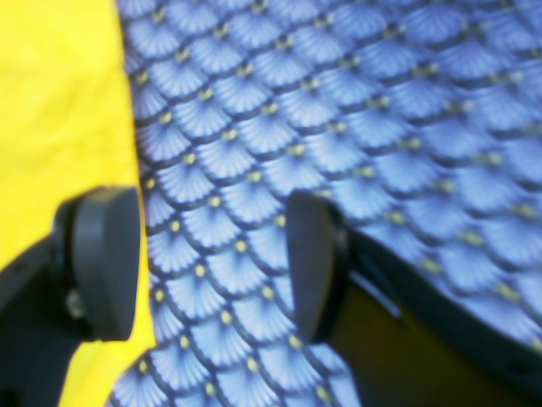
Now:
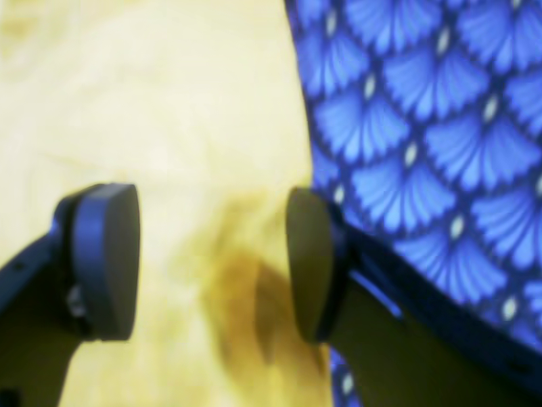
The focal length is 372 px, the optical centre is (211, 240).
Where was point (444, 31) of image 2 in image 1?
out of view
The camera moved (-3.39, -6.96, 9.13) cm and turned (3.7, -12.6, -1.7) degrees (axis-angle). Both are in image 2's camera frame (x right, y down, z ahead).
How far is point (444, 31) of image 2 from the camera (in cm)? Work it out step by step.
Match in image 1: out of view, so can't triangulate
Depth by eye ≈ 12.9 cm
